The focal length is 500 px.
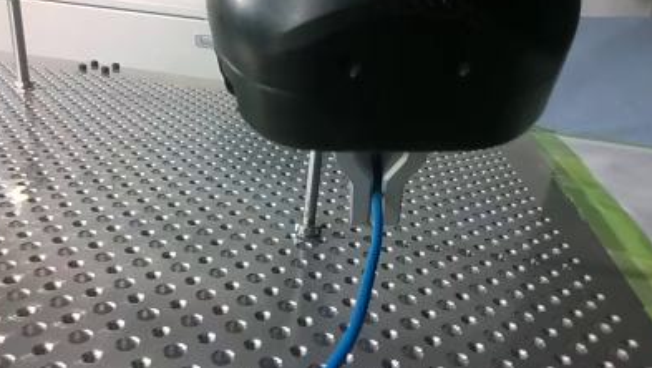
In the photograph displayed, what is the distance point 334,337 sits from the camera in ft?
0.742

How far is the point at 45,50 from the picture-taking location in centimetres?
117.3

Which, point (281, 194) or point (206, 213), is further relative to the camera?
point (281, 194)

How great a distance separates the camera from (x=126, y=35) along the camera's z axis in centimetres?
114.1

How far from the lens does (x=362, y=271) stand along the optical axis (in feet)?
0.923

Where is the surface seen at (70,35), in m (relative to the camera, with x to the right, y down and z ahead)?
(-0.571, -0.332, 1.153)

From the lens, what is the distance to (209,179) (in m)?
0.381

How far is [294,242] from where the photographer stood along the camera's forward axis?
0.302 meters

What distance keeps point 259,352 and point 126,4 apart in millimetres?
1112

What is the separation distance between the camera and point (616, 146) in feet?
1.990

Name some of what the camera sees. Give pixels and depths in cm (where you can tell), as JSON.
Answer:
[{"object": "blue cable", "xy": [369, 280]}, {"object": "perforated table", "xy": [103, 256], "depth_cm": 27.1}, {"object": "thin post", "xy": [311, 191], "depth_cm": 30.3}]

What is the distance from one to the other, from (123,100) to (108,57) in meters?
0.701

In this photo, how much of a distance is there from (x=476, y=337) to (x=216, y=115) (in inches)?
15.01

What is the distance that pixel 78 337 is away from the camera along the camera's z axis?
0.212m

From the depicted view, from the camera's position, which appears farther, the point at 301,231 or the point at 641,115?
the point at 641,115

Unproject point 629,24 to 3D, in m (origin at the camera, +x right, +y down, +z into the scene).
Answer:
(0.612, -0.323, 1.015)

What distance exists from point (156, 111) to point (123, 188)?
0.196 metres

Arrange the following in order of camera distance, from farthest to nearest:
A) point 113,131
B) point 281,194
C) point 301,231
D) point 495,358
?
point 113,131
point 281,194
point 301,231
point 495,358
